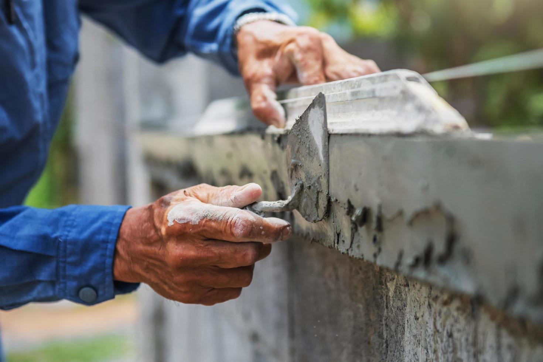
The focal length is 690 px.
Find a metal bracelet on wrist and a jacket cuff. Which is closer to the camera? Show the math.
Metal bracelet on wrist: at (261, 17), depth ~ 73.4 cm
Jacket cuff: at (90, 254), depth ~ 60.1 cm
Depths: 60.1 < 73.4
Answer: jacket cuff
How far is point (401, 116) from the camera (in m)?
0.431
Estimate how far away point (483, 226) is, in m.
0.379
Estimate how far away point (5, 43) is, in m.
0.676
